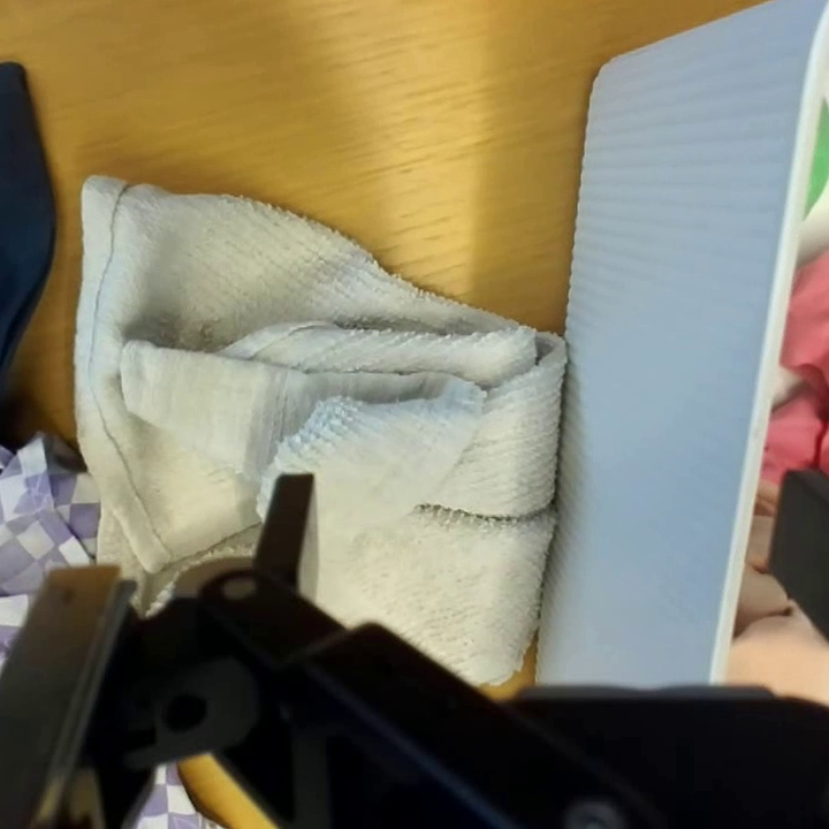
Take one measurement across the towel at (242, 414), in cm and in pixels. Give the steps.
Real size ≈ 19.5 cm
Opposite edges: (75, 377), (552, 483)
Apparent size = √((552 − 75)² + (483 − 377)²) = 489 px
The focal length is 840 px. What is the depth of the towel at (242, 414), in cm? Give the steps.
Depth = focal length × real size / apparent size = 840 × 19.5 / 489 = 33.5 cm
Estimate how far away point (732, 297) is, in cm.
22.3
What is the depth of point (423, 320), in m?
0.34
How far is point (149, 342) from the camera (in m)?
0.31
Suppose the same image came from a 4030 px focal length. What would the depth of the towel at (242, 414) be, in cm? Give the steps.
Depth = focal length × real size / apparent size = 4030 × 19.5 / 489 = 160.7 cm
